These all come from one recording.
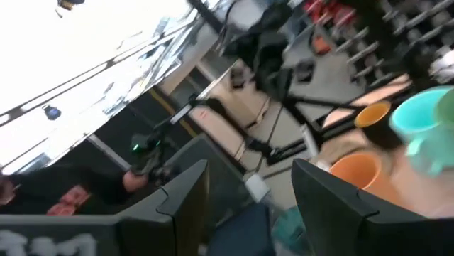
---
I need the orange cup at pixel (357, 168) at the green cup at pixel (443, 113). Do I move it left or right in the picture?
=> Right
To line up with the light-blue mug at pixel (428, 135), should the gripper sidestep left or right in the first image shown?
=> Right
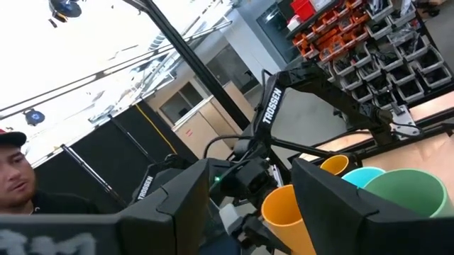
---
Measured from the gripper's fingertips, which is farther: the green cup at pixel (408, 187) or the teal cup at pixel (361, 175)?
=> The teal cup
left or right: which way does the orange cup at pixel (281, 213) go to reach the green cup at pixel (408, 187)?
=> Right
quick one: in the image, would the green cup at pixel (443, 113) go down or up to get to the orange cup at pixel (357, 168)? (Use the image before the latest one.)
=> Down
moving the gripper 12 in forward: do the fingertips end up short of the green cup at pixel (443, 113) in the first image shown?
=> No
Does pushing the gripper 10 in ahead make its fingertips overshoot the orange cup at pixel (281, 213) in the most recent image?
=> Yes
